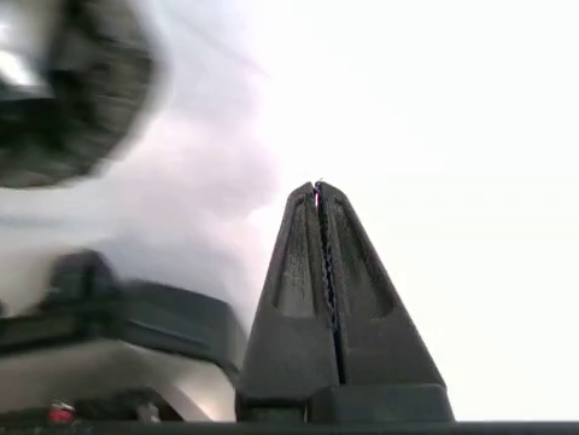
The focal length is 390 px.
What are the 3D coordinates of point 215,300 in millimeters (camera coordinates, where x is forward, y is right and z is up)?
(773, -146, -165)

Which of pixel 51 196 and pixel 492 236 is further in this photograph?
pixel 492 236

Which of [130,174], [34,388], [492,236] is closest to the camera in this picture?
[34,388]

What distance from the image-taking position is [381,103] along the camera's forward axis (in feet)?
2.180

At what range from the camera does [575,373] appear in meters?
1.101

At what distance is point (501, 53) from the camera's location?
648 mm

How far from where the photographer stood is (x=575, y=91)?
71.3 centimetres

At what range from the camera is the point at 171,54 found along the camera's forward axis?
1.932 feet

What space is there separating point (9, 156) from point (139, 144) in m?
0.243

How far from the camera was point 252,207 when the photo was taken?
2.413 feet

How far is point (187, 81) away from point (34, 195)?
32.6cm

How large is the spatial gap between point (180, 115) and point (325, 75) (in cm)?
24.4

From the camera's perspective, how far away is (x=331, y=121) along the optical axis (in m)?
0.669

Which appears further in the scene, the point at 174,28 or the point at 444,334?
the point at 444,334

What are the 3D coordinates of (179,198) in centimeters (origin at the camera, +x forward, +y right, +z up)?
(70.1, -19.7, 3.3)

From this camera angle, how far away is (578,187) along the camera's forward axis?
0.814 m

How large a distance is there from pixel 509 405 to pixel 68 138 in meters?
1.267

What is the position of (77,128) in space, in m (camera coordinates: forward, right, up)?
(0.427, -0.233, 0.098)

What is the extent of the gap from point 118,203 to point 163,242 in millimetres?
109

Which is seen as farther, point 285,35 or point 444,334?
point 444,334

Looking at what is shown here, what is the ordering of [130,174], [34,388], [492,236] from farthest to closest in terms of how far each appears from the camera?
[492,236] > [130,174] > [34,388]

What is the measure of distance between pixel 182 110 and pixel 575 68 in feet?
2.302

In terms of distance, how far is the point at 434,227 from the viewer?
2.676 feet
